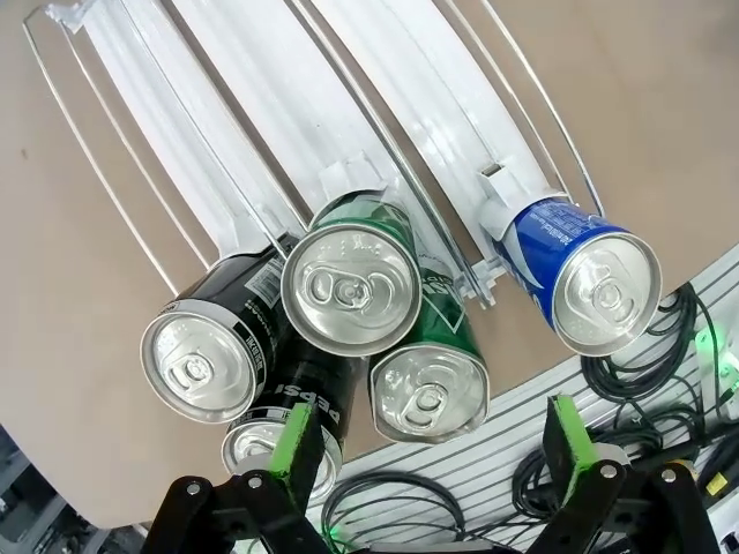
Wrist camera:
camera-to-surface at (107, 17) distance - 0.23 m
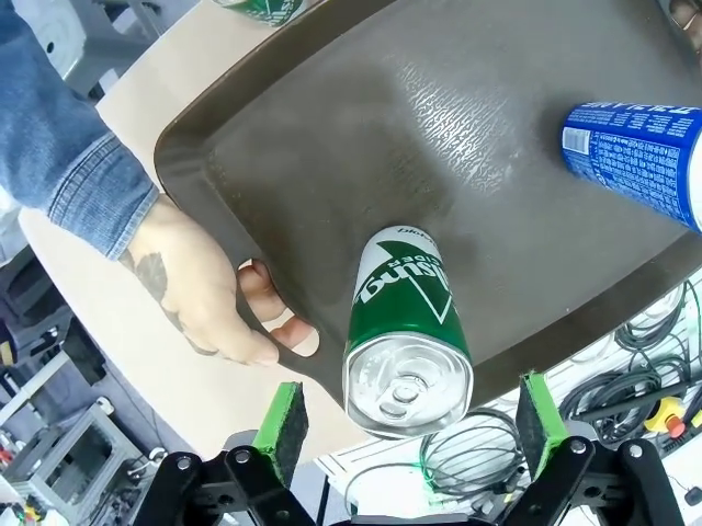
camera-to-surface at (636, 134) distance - 0.13 m
